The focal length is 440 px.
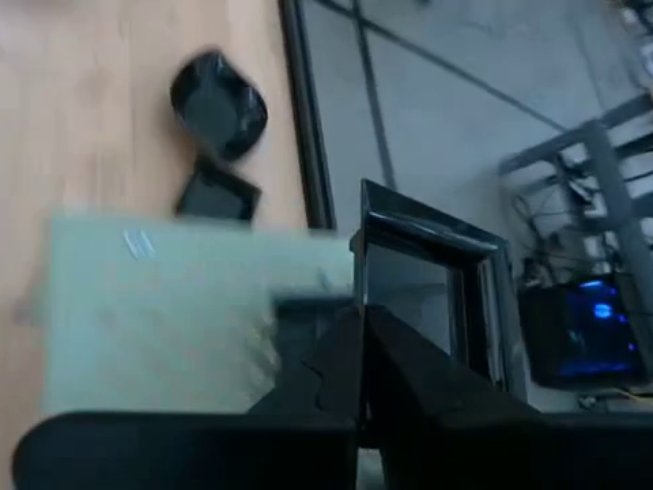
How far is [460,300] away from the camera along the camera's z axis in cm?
13.8

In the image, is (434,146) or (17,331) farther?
(434,146)

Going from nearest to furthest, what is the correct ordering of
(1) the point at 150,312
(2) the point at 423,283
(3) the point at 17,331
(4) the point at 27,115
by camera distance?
(2) the point at 423,283, (1) the point at 150,312, (3) the point at 17,331, (4) the point at 27,115

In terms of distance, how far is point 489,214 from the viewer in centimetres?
241.0

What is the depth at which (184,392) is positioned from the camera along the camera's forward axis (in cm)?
15.6

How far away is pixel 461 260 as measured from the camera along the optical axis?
0.468ft

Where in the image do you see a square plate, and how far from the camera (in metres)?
[423, 294], 0.134 metres

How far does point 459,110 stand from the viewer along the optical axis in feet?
8.376

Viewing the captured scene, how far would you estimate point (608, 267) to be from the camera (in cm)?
223.2

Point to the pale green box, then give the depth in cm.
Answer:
(150,327), 15.6 cm

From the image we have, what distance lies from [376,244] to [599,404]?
2771 mm

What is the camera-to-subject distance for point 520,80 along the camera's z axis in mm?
3264

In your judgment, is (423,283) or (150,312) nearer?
(423,283)

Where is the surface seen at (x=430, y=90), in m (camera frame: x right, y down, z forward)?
(0.565, -0.840, 2.419)

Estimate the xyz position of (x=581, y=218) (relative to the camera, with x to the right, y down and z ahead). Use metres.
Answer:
(1.426, -0.148, 2.498)

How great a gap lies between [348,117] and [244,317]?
1.817 m

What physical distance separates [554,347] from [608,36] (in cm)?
491.5

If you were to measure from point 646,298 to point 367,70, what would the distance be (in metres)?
1.656

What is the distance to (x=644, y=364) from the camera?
189.0cm
